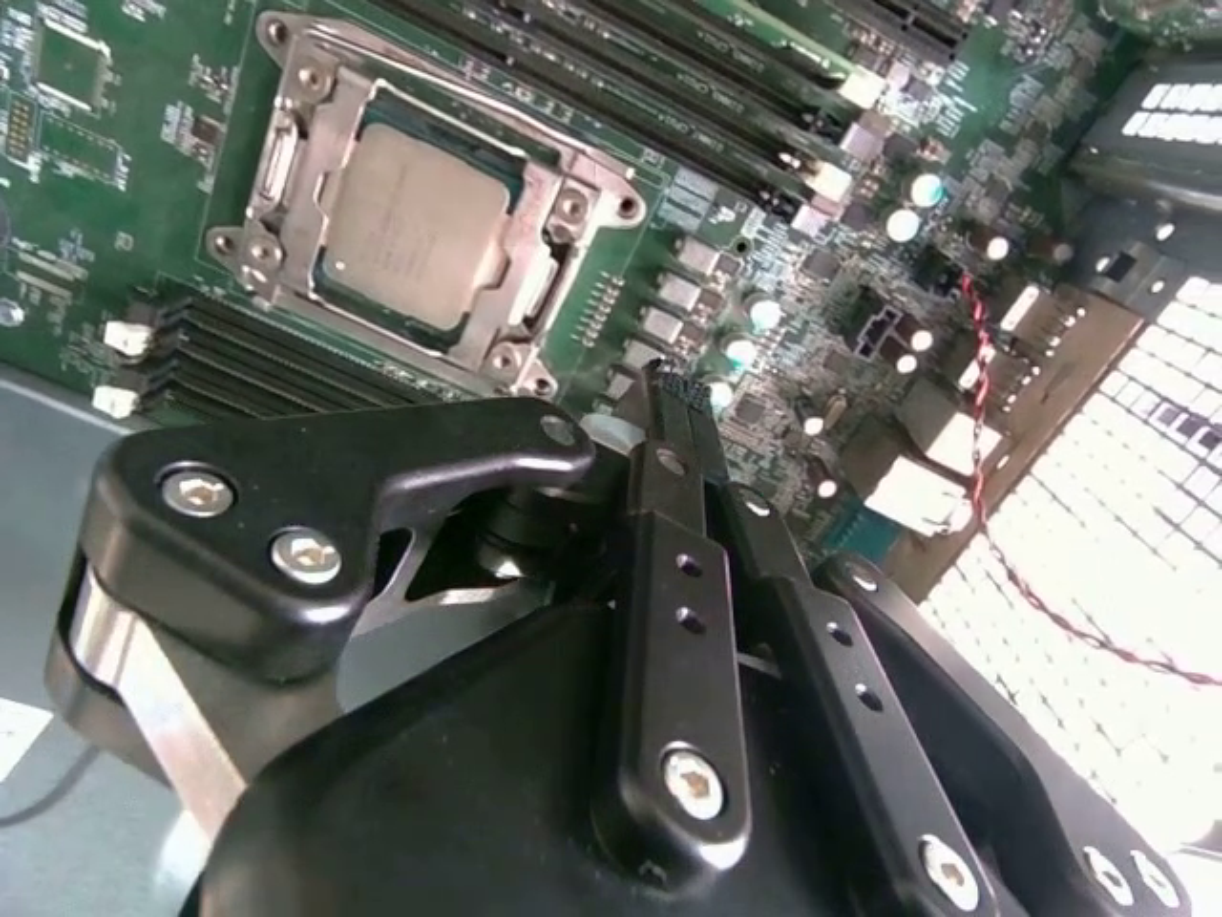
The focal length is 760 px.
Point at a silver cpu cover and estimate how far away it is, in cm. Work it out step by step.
Position in the image: (375, 228)
Opposite edges: (353, 337), (467, 84)
Span in the image = sqrt((467 - 353)**2 + (337 - 84)**2) = 277 px
Physical span ~ 7.5 cm
Depth = focal length * physical span / span in the image = 760 * 7.5 / 277 = 20.6 cm
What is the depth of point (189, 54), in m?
0.183
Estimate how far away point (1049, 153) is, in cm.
19.0
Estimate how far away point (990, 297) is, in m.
0.202
